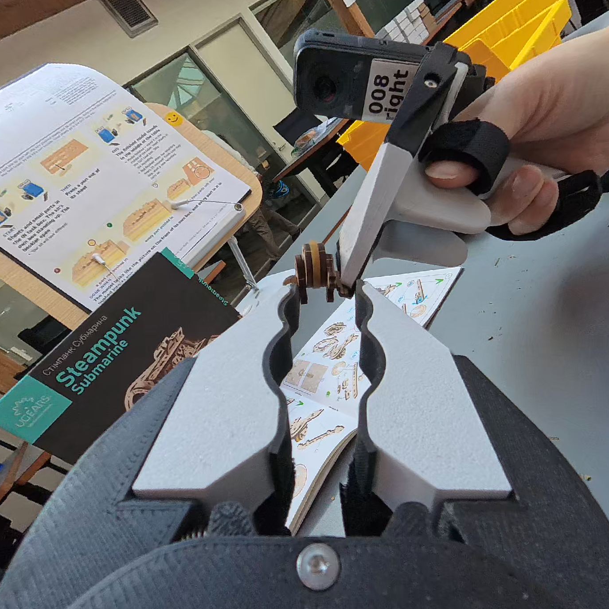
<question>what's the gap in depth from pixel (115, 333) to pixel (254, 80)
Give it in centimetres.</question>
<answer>Pixel (254, 80) sits 464 centimeters further back.</answer>
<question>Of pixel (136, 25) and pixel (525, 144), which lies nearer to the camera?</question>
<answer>Pixel (525, 144) is nearer the lens.</answer>
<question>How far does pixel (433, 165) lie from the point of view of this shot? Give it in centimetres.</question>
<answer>About 16 centimeters.</answer>
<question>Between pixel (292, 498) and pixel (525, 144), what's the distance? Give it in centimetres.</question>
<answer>My estimate is 25 centimeters.</answer>
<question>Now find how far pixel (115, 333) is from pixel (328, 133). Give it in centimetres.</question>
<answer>~232 centimeters</answer>
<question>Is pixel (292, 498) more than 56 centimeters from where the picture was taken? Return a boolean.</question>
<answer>false</answer>
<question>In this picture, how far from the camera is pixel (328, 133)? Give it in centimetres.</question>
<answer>Maybe 234 centimeters.</answer>
